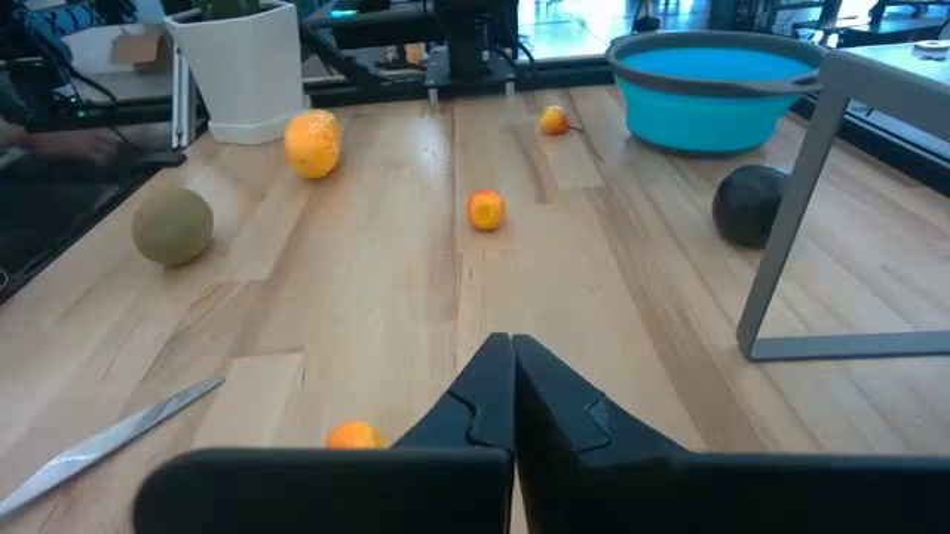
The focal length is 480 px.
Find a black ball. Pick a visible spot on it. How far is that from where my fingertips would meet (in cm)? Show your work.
Where the fingertips would meet: at (517, 351), depth ~ 10.9 cm
Black ball: at (747, 199), depth ~ 32.4 cm
Ahead = object depth - fingertip depth = 32.4 - 10.9 = 21.5 cm
Right of the fingertips ~ 17.6 cm
Down from the fingertips ~ -6.6 cm
Straight-line distance = sqrt(ahead**2 + right**2 + down**2) = sqrt(21.5**2 + 17.6**2 + (-6.6)**2) = 28.6 cm
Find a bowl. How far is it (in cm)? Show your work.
Location: (710, 83)
Opposite edges: (622, 91), (806, 91)
Apparent span = 806 - 622 = 184 px
Physical span ~ 15.2 cm
Depth = focal length * physical span / apparent span = 480 * 15.2 / 184 = 39.7 cm
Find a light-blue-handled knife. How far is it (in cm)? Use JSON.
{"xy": [107, 442], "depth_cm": 24.2}
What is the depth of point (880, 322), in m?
0.273
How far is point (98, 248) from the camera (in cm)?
40.6
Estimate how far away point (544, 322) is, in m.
0.294
